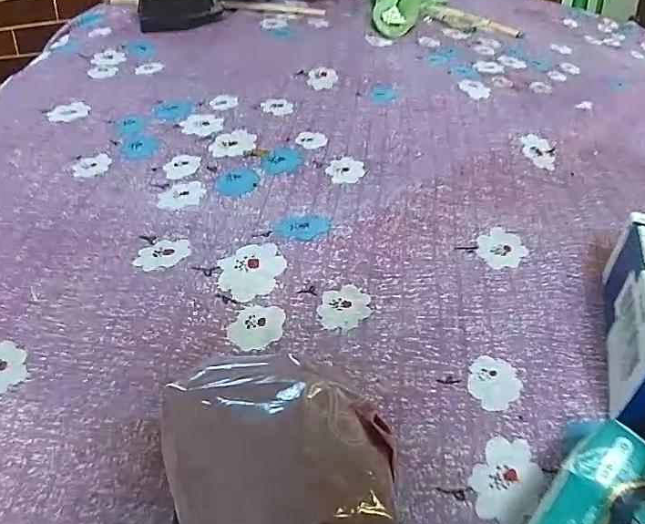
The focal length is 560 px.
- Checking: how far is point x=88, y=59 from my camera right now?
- In this image, the depth of point x=88, y=59 is roughly 348 mm.
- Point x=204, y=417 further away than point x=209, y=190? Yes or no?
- No.
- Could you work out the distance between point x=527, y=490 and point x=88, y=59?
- Straight-line distance, point x=527, y=490 to point x=88, y=59: 365 mm.
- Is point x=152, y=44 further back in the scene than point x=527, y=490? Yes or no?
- Yes.
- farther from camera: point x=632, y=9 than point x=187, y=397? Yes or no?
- Yes.
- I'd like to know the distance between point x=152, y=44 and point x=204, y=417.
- The distance of point x=152, y=44 from point x=204, y=417 is about 360 mm.
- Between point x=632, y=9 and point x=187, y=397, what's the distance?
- The distance from point x=632, y=9 to point x=187, y=397 is 1077 mm.
